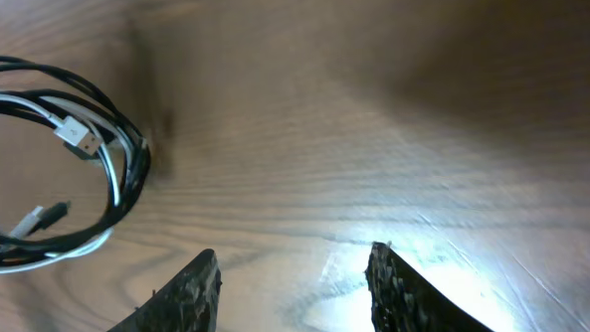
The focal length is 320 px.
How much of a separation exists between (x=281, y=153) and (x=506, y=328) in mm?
149

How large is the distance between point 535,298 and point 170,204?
23.9 cm

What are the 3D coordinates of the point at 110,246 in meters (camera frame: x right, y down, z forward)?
(-0.176, 0.077, 0.303)

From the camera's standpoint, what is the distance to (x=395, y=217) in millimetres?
177

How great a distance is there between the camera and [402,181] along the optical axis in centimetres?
17.4

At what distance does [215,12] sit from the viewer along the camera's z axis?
0.724 feet

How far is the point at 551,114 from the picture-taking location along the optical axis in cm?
14.2

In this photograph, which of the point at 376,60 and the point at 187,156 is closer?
the point at 376,60

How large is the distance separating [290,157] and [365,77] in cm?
6.6

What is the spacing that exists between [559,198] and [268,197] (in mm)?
152

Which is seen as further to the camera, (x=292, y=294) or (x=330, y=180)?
(x=292, y=294)

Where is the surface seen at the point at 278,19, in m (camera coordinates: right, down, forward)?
(-0.011, -0.091, 0.199)

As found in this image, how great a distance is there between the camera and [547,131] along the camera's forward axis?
0.469 feet

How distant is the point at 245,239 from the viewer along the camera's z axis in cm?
22.6

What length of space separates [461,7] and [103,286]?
14.55 inches

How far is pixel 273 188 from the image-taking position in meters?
0.21

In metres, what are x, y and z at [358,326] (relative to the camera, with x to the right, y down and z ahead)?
(0.038, 0.095, 0.193)

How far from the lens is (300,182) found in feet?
0.66

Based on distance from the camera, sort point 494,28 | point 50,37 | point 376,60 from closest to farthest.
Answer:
point 494,28 → point 376,60 → point 50,37

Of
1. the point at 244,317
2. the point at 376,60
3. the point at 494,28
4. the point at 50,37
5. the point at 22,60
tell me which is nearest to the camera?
the point at 494,28

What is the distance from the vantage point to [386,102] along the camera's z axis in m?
0.17

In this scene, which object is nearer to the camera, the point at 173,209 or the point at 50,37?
the point at 173,209

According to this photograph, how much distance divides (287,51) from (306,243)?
0.12 meters
